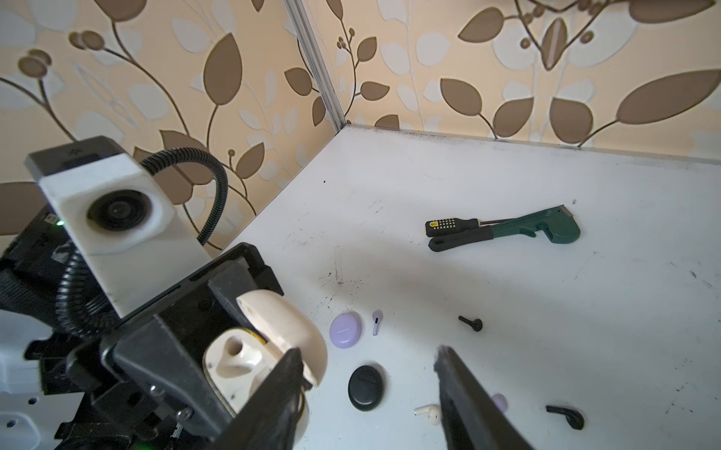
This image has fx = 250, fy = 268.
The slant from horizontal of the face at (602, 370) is 0 deg.
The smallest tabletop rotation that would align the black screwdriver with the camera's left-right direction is 2 deg.
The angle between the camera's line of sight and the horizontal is 45 deg.
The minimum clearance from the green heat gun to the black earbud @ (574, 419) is 0.203 metres.
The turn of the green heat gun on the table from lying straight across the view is 6 deg.
